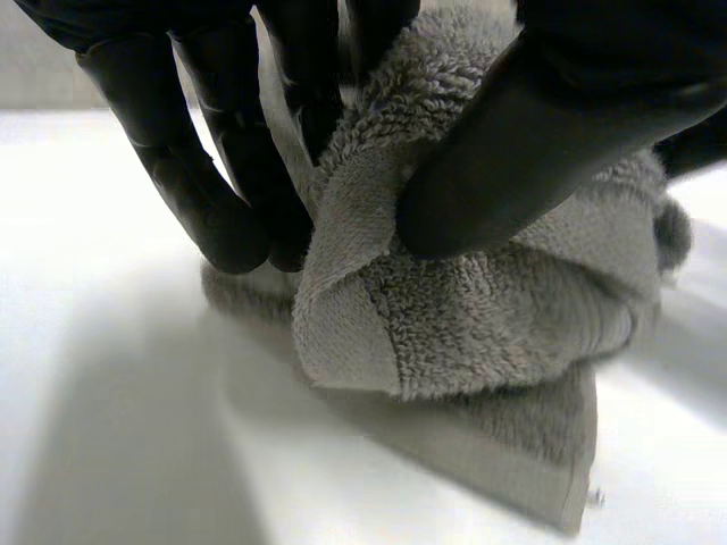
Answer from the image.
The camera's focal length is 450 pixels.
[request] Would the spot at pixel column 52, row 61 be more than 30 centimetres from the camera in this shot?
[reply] yes
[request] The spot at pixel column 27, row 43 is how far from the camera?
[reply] 47.4 centimetres
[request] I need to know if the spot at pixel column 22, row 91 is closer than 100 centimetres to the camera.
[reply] yes
